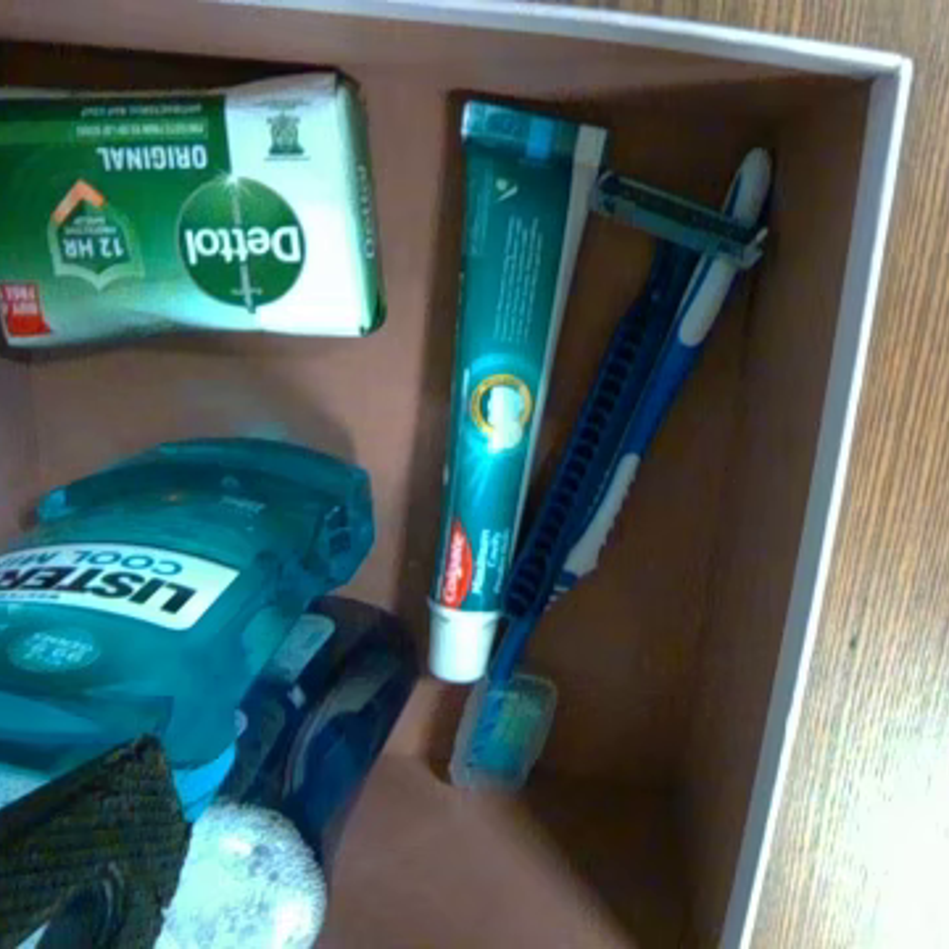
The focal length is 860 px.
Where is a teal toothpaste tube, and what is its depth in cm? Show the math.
Location: (531, 154)
Opposite edges: (502, 605), (534, 113)
Size in the image = √((534 − 502)² + (605 − 113)²) = 493 px
True size ≈ 12.3 cm
Distance = focal length × true size / size in the image = 860 × 12.3 / 493 = 21.5 cm
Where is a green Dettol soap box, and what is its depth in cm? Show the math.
Location: (167, 206)
Opposite edges: (157, 93), (167, 331)
Size in the image = √((167 − 157)² + (331 − 93)²) = 238 px
True size ≈ 5.1 cm
Distance = focal length × true size / size in the image = 860 × 5.1 / 238 = 18.4 cm
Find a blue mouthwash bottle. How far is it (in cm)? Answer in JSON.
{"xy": [98, 641], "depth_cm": 13.0}
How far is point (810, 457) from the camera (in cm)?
14.8
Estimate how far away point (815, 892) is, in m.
0.281
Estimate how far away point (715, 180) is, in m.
0.210
